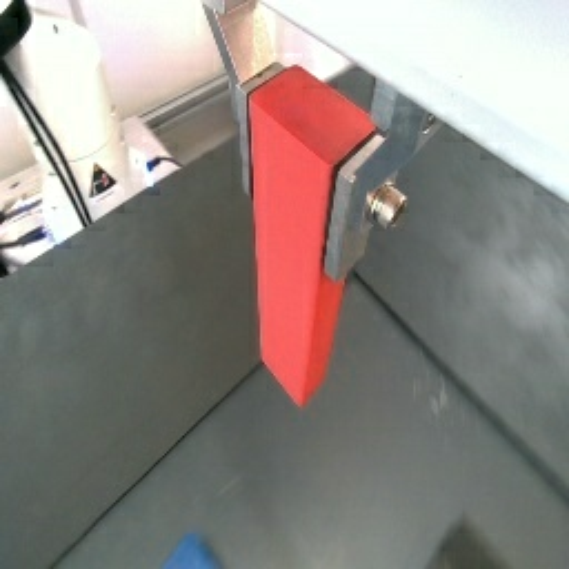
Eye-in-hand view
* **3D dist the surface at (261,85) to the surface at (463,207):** 0.41 metres.
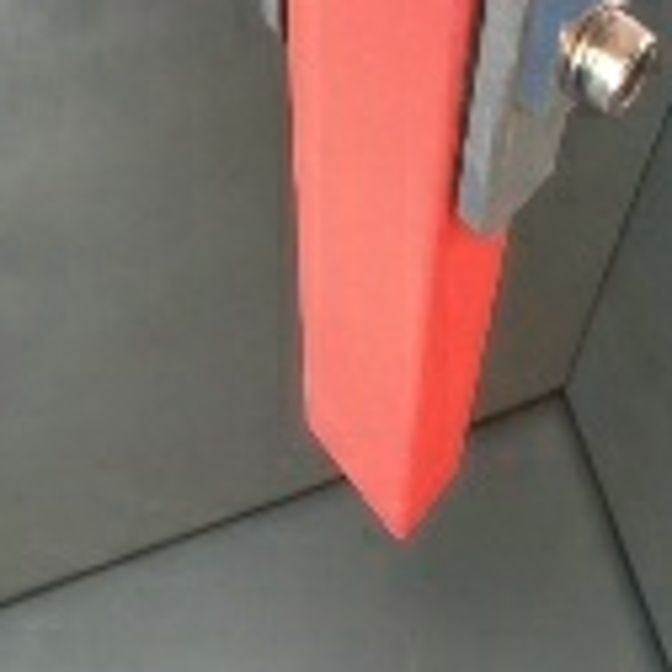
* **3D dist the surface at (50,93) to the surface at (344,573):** 0.21 metres.
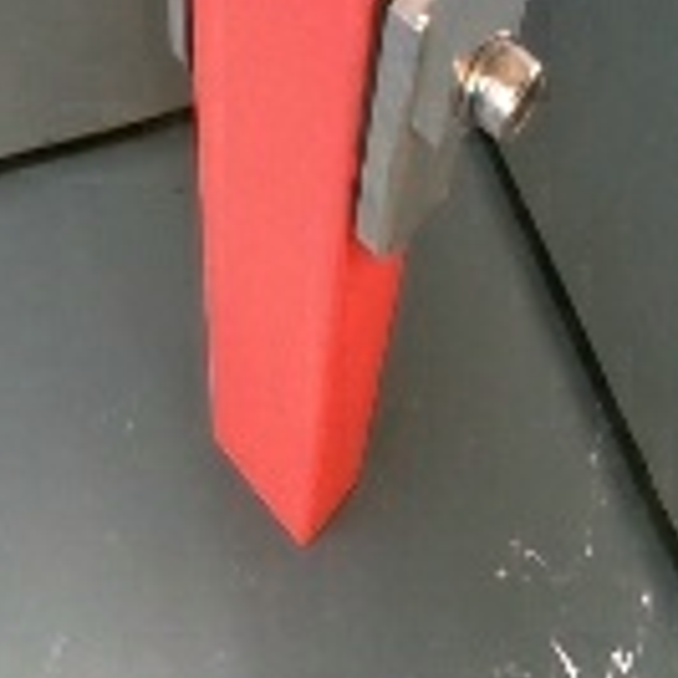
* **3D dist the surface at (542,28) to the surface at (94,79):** 0.16 metres.
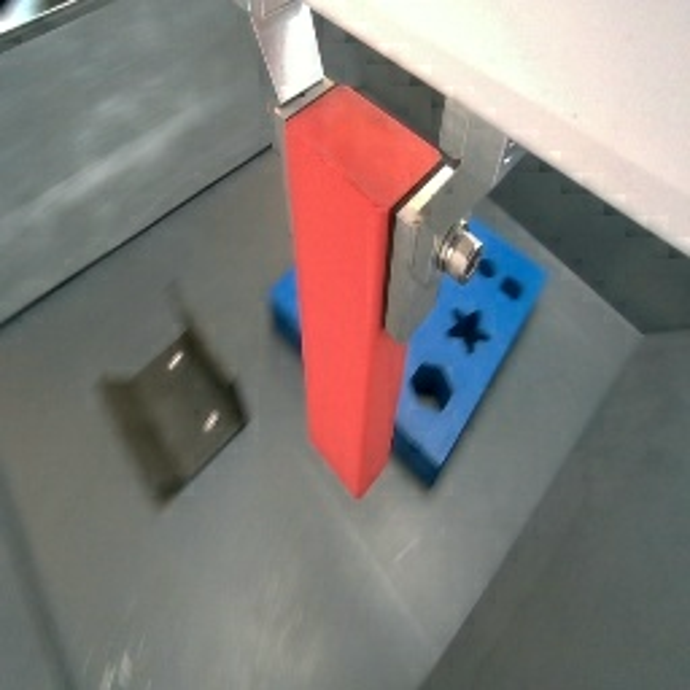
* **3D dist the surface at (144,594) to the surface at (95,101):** 0.45 metres.
